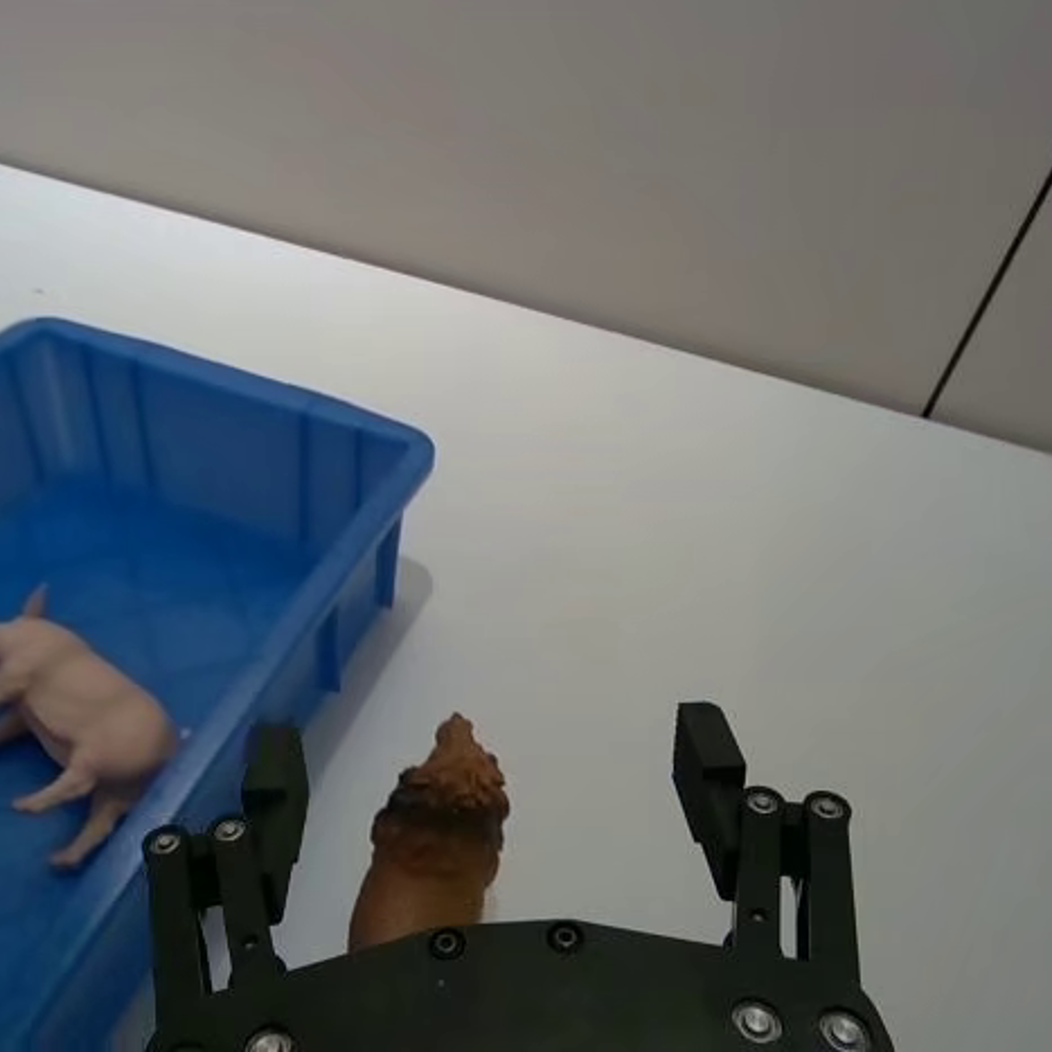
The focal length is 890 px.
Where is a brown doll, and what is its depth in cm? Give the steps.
Position in the image: (435, 836)
Endpoints: (372, 824), (502, 855)
Apparent size = sqrt((502 - 372)**2 + (855 - 824)**2) = 134 px
Real size ~ 3.4 cm
Distance = focal length * real size / apparent size = 890 * 3.4 / 134 = 22.6 cm
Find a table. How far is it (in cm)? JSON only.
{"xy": [762, 557], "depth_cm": 40.6}
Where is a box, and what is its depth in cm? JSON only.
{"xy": [336, 433], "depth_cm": 33.0}
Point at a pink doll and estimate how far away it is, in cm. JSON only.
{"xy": [66, 710], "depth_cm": 26.6}
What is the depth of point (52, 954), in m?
0.178
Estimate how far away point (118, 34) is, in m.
0.557
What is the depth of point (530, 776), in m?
0.305
